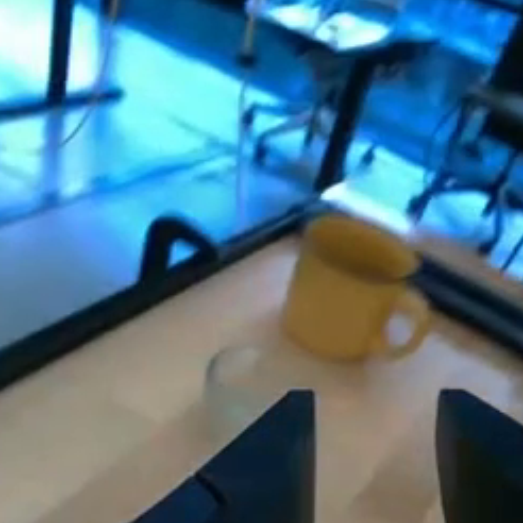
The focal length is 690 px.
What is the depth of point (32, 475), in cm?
43.6
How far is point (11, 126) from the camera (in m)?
2.83
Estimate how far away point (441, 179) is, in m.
3.40
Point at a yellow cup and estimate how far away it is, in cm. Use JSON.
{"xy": [351, 292], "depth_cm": 57.9}
